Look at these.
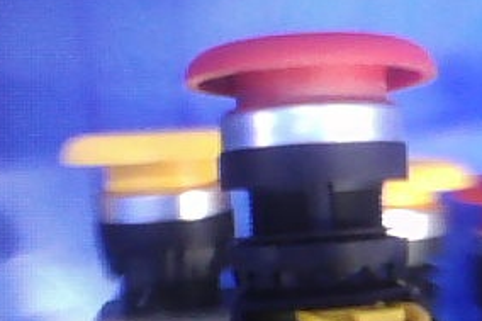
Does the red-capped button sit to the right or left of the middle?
right
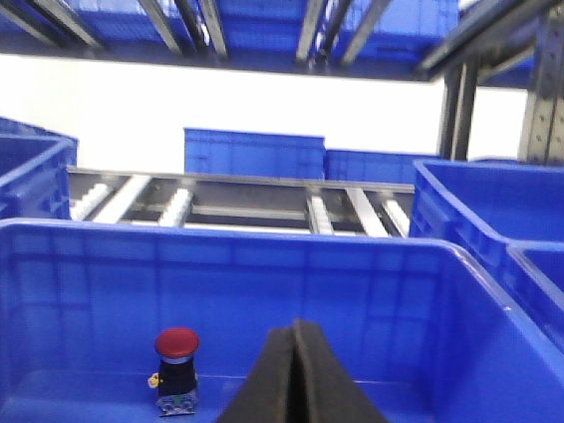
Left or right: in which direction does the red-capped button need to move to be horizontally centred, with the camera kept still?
right
